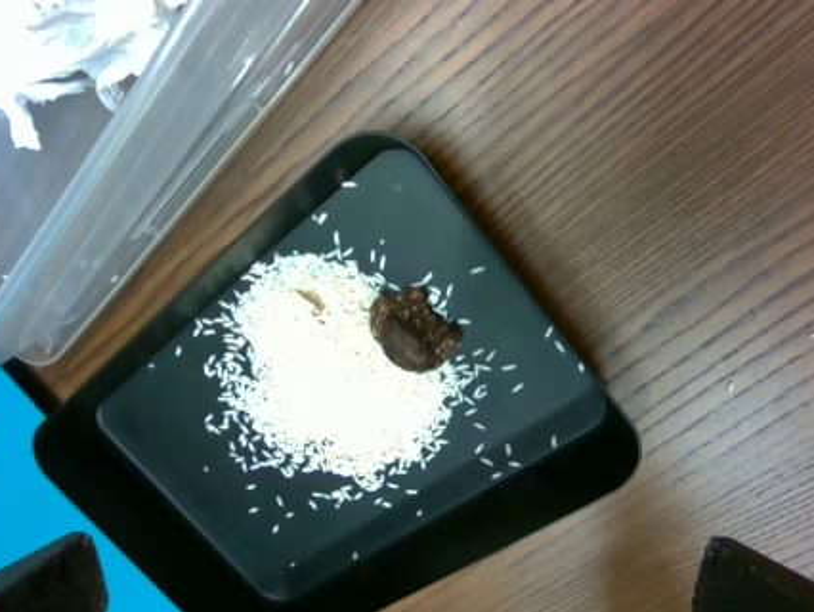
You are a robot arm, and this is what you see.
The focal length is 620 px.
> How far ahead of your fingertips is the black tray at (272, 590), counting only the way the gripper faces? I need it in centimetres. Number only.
21.4
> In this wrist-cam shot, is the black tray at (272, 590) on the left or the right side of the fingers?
left
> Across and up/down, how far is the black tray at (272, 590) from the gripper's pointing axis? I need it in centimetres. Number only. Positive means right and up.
-7.8, -23.0
